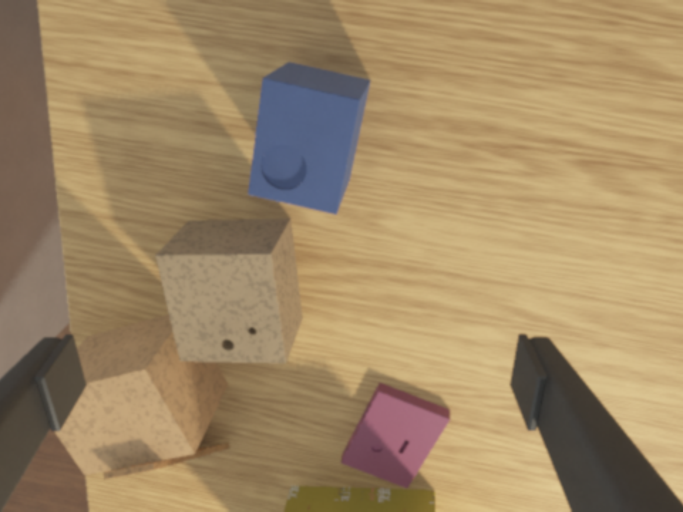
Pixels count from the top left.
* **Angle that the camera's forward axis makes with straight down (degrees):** 27
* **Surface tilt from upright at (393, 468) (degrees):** 90
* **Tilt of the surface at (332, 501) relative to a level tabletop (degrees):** 90
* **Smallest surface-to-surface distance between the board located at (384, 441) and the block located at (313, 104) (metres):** 0.169
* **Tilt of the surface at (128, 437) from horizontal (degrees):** 0
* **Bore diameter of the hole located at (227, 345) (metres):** 0.009
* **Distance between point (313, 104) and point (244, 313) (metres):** 0.147
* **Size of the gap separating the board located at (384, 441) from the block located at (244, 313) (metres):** 0.081
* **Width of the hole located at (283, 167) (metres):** 0.026
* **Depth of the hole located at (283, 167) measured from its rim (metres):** 0.003
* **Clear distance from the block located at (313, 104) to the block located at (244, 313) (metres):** 0.038
